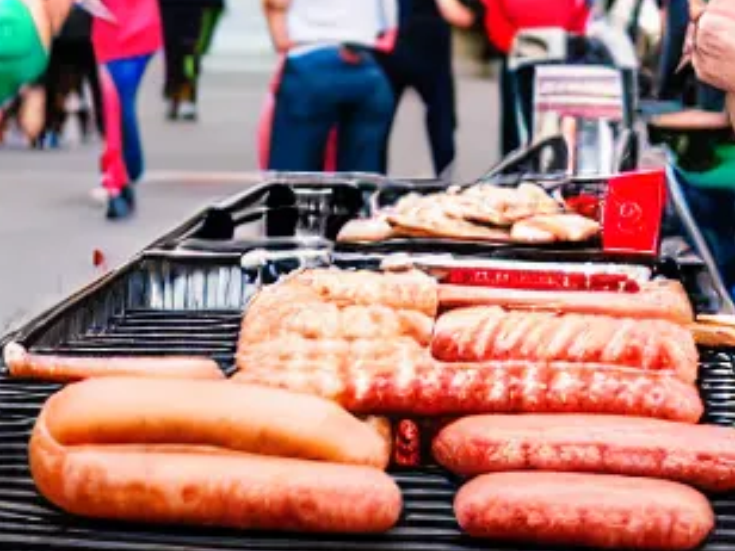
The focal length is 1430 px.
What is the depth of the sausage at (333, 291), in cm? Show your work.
Edge pixels: (262, 288), (438, 299)
Physical size ≈ 32.1 cm
Size in the image = √((438 − 262)² + (299 − 288)²) = 176 px
Distance = focal length × physical size / size in the image = 1430 × 32.1 / 176 = 260.8 cm
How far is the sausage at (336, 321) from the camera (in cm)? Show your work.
Edge pixels: (241, 323), (432, 322)
Physical size ≈ 31.6 cm
Size in the image = √((432 − 241)² + (323 − 322)²) = 191 px
Distance = focal length × physical size / size in the image = 1430 × 31.6 / 191 = 236.6 cm
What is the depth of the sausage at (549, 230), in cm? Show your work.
Edge pixels: (509, 230), (601, 227)
Physical size ≈ 21.5 cm
Size in the image = √((601 − 509)² + (230 − 227)²) = 92 px
Distance = focal length × physical size / size in the image = 1430 × 21.5 / 92 = 334.2 cm
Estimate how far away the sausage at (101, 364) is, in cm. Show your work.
Edge pixels: (3, 360), (225, 377)
Physical size ≈ 33.6 cm
Size in the image = √((225 − 3)² + (377 − 360)²) = 223 px
Distance = focal length × physical size / size in the image = 1430 × 33.6 / 223 = 215.5 cm
